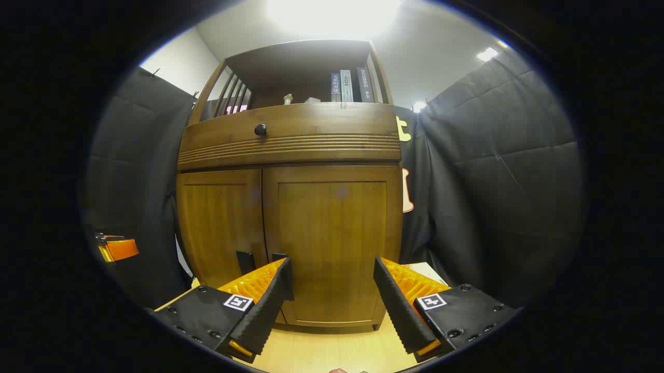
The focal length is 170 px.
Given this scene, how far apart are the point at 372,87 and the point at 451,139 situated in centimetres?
54.4

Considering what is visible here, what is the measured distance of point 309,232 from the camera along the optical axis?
0.30 meters

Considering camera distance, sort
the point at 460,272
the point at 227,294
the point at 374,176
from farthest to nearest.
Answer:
the point at 460,272
the point at 374,176
the point at 227,294

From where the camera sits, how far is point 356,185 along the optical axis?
0.955 feet

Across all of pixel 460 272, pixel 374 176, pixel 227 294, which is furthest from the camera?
pixel 460 272

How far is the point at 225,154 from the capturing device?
0.30m

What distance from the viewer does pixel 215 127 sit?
0.30m

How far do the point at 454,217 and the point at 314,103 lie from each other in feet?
2.69

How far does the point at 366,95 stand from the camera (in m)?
0.38

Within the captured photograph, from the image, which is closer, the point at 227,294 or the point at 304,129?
the point at 227,294

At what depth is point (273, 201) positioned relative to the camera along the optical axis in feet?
0.97

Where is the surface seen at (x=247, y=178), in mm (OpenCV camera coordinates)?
(-170, -26, 296)

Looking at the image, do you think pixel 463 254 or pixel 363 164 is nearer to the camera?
pixel 363 164

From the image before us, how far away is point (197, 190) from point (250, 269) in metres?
0.24

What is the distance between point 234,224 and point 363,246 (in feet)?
0.88

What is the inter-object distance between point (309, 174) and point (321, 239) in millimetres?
137

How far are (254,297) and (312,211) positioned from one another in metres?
0.22

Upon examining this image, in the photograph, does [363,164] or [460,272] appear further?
[460,272]

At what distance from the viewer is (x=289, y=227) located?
11.68 inches

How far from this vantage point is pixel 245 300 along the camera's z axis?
2.49 inches

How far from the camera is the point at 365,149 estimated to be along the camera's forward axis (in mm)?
288

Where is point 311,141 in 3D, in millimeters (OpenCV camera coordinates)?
(-40, -103, 292)

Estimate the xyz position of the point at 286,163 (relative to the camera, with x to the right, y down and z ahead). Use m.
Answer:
(-0.087, -0.057, 0.296)
